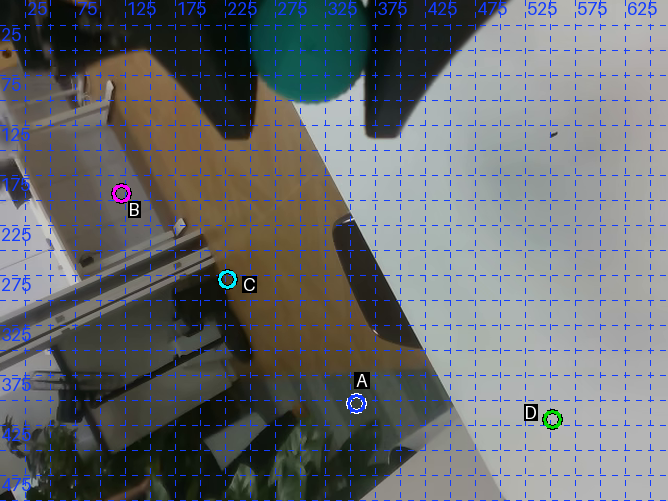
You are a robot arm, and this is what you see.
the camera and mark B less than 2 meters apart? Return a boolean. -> false
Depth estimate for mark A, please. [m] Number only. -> 2.74
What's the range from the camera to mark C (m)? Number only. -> 3.52
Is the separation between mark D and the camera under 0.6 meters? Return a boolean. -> true
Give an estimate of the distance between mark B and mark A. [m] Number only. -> 2.32
